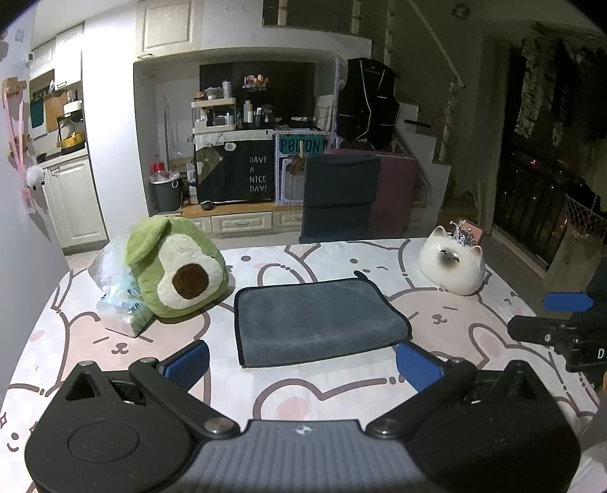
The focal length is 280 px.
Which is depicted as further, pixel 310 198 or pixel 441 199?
pixel 441 199

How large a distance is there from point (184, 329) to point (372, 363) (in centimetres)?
33.4

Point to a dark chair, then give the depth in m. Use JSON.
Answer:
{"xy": [340, 197], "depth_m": 1.329}

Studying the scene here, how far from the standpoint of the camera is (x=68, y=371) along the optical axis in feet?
1.180

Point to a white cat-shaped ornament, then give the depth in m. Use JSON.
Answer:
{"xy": [452, 269], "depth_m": 0.574}

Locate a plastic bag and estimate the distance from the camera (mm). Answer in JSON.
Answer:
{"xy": [118, 296], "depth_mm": 424}

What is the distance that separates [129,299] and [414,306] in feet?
1.820

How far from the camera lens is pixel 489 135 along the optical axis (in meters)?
2.242

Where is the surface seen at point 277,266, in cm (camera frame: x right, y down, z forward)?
(-5.8, -2.6, 65.4)

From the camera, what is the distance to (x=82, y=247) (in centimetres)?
196.3

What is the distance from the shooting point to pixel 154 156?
1956 millimetres

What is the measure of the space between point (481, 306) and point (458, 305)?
67 mm

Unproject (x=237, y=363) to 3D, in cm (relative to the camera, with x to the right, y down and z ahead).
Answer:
(-10.3, 13.8, 43.0)

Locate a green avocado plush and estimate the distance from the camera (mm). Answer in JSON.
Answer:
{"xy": [176, 271], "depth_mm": 466}

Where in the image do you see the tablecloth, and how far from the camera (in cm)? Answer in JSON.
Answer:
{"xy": [323, 387], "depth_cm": 40.4}

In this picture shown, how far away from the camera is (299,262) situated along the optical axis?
0.666 meters

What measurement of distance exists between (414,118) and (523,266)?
1733mm

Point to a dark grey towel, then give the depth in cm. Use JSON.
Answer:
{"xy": [317, 321], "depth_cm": 50.3}

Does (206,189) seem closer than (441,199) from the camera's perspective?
Yes

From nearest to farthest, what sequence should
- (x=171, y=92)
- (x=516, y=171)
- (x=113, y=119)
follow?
1. (x=113, y=119)
2. (x=171, y=92)
3. (x=516, y=171)

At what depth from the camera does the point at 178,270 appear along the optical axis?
0.468 meters

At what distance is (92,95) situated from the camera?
127.3cm

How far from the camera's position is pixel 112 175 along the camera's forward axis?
1691mm
